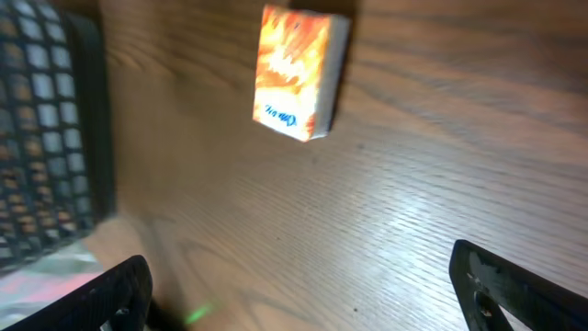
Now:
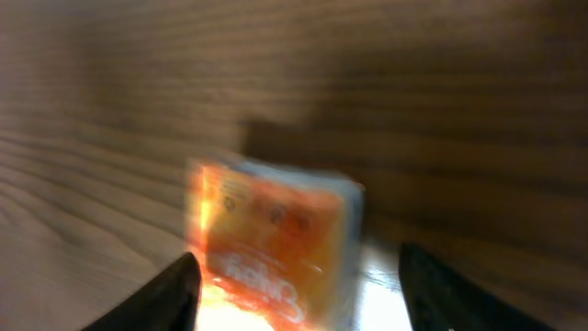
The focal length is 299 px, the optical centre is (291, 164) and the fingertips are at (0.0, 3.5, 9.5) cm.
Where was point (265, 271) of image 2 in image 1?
[290, 59]
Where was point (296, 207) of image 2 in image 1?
[307, 21]
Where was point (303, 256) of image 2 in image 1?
[308, 46]
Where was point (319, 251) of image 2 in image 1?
[316, 42]
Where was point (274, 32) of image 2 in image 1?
out of view
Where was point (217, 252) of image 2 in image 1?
[267, 53]
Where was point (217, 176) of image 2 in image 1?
[271, 12]
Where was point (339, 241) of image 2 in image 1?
[326, 38]
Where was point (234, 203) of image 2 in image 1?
[277, 24]
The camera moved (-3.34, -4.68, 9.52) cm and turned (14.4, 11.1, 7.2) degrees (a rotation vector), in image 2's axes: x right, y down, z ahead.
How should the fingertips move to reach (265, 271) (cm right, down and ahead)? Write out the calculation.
Same point in image 1: (290, 59)
Lens distortion: small
Without the rotation = (290, 59) rotated by (-14.4, -11.1, -7.2) degrees = (225, 141)
Parallax in y = 141 − 271 = -130 px
Pixels from centre = 141 − 164 = -23 px
Depth = (focal length × move down − pixels from centre × move ahead) ÷ parallax = (299 × (-4.68) − (-23) × 9.52) ÷ (-130) = (-1399.32 − (-218.96)) ÷ (-130) = -1180.36 ÷ (-130) = 9.1 cm
Right of the camera = (x − centre x) × depth ÷ focal length = (265 − 291) × 9.1 ÷ 299 = -0.8 cm
Down from the camera = (y − centre y) × depth ÷ focal length = (271 − 164) × 9.1 ÷ 299 = 3.3 cm
Offset = (right, down, depth) − fingertips = (-0.8, 3.3, 9.1) − (0.0, 3.5, 9.5) = (-0.8, -0.2, -0.4) cm
Between the fingers? yes
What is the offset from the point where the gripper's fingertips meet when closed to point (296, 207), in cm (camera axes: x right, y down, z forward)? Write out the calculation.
Same point in image 1: (307, 21)
Lens distortion: small
Without the rotation = (307, 21) rotated by (-14.4, -11.1, -7.2) degrees = (237, 107)
Parallax in y = 107 − 207 = -100 px
Pixels from centre = 107 − 164 = -57 px
Depth = (focal length × move down − pixels from centre × move ahead) ÷ parallax = (299 × (-4.68) − (-57) × 9.52) ÷ (-100) = (-1399.32 − (-542.64)) ÷ (-100) = -856.68 ÷ (-100) = 8.6 cm
Right of the camera = (x − centre x) × depth ÷ focal length = (296 − 291) × 8.6 ÷ 299 = 0.1 cm
Down from the camera = (y − centre y) × depth ÷ focal length = (207 − 164) × 8.6 ÷ 299 = 1.2 cm
Offset = (right, down, depth) − fingertips = (0.1, 1.2, 8.6) − (0.0, 3.5, 9.5) = (0.1, -2.3, -0.9) cm
Between the fingers? no
